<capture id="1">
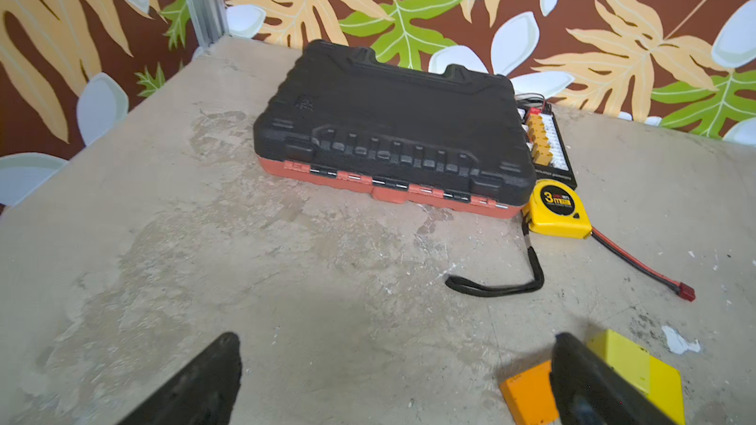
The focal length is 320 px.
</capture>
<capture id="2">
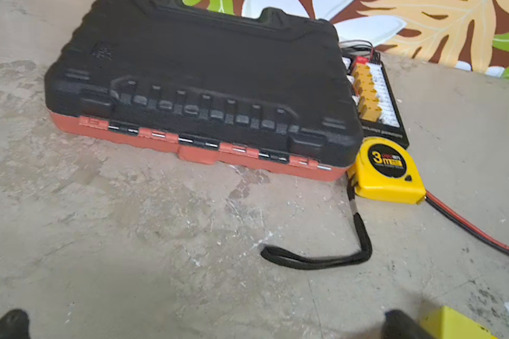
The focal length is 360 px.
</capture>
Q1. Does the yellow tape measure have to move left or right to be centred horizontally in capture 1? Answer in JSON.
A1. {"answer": "left"}

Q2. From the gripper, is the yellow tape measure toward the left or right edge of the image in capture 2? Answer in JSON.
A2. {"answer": "right"}

